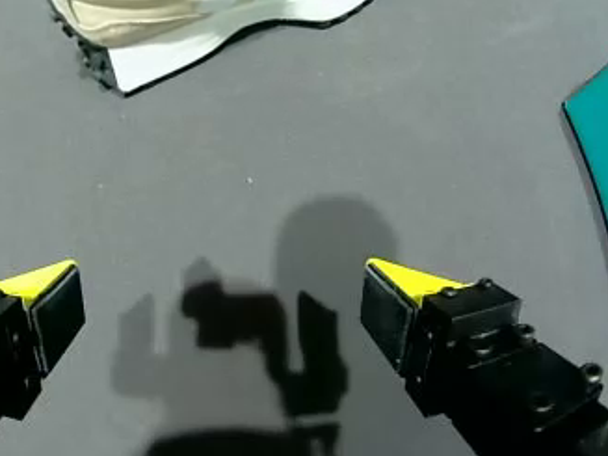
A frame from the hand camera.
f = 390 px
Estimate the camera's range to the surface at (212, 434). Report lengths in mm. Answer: 218 mm
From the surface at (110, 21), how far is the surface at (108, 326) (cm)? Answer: 19.2 cm
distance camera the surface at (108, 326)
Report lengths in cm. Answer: 22.0 cm
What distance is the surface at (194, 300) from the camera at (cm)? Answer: 22.9 cm
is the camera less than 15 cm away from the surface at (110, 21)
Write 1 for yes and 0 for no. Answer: 0
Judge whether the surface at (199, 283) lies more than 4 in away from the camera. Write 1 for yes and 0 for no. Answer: 1
